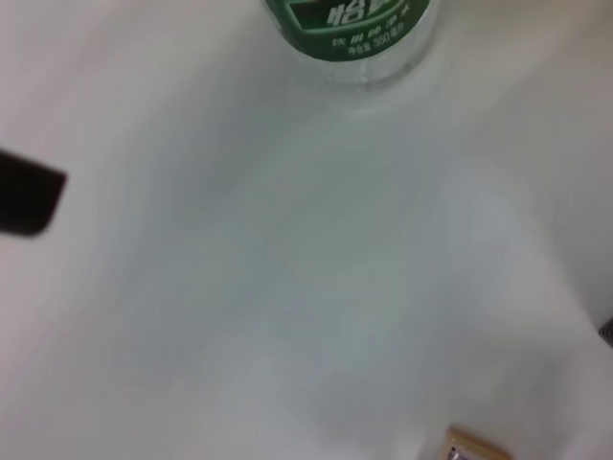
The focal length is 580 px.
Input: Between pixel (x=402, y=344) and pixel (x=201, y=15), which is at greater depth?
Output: My answer is pixel (x=201, y=15).
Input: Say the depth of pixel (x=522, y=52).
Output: Depth: 21.2cm.
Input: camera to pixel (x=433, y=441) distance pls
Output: The depth is 20.0cm.
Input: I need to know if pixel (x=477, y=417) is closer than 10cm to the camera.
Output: nope
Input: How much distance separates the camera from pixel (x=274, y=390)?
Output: About 21.7cm from the camera.
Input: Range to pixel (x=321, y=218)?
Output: About 22.2cm from the camera.
